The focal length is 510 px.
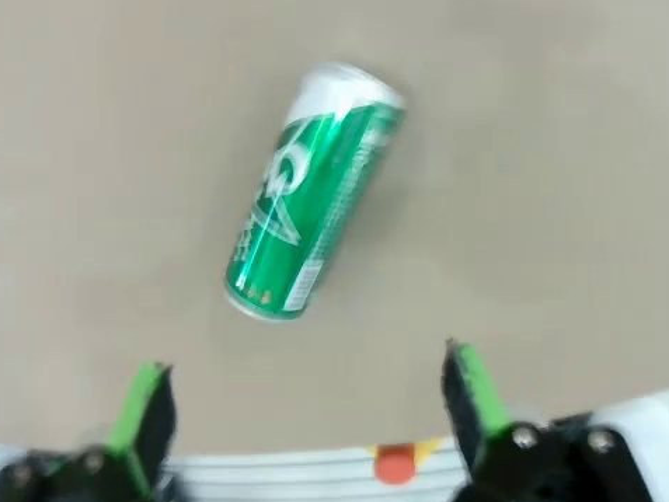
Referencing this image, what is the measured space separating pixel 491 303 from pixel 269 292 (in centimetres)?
13.9

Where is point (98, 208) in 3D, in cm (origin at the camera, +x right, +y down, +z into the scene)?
(-16.4, -2.9, 32.3)

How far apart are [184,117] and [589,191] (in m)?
0.250

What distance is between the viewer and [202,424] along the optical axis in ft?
1.231

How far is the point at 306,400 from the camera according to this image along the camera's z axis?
1.153 feet

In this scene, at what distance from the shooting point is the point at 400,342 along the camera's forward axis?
32.4 cm

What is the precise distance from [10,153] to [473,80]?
32.8 centimetres

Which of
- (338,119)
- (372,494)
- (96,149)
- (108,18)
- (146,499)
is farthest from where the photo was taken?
(372,494)

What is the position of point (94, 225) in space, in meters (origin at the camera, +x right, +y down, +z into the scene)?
(-0.170, -0.017, 0.329)

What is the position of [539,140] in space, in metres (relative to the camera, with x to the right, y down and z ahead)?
(0.118, -0.062, 0.267)

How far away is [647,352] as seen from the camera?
0.301 meters

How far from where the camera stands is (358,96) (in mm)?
230

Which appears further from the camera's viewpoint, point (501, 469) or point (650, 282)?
point (650, 282)

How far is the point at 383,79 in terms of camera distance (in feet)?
0.883

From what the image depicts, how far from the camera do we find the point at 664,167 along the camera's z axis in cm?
25.8

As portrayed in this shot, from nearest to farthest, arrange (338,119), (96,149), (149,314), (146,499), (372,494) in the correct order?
(146,499), (338,119), (96,149), (149,314), (372,494)

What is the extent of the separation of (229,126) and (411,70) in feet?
0.369

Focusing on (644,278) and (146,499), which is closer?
(146,499)

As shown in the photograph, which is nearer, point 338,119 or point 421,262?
point 338,119

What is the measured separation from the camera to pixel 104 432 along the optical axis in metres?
0.399

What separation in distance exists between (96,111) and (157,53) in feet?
0.198

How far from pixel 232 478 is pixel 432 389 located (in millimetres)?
370

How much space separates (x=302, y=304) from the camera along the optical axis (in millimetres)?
279
